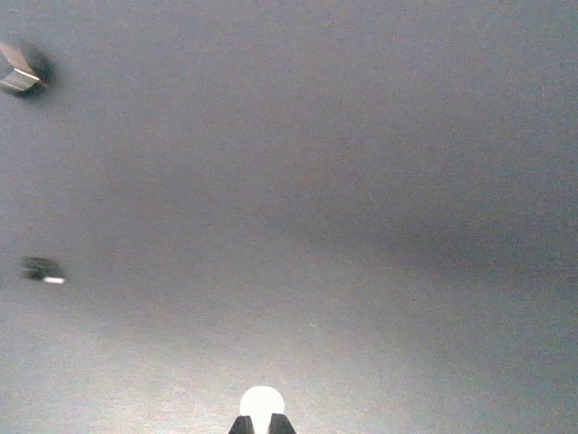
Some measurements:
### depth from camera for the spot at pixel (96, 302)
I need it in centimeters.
27.4 centimeters

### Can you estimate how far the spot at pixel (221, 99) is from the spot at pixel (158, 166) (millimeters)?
70 millimeters

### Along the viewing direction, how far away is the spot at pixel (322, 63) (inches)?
11.1 inches

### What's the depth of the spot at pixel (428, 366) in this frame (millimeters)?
225 millimeters

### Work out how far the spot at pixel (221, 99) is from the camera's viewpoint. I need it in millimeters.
291 millimeters

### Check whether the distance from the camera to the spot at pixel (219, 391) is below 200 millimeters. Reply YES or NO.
NO

